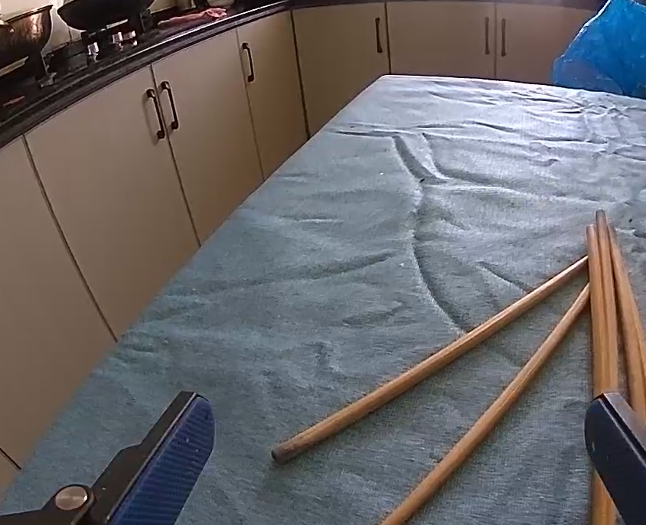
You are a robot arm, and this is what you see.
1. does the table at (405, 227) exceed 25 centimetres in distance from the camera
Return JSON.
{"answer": true}
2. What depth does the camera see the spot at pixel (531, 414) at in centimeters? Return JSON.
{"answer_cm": 19.3}
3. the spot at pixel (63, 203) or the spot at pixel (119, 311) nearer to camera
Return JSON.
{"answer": "spot at pixel (63, 203)"}
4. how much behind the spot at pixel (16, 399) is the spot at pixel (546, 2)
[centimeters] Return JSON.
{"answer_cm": 43.5}
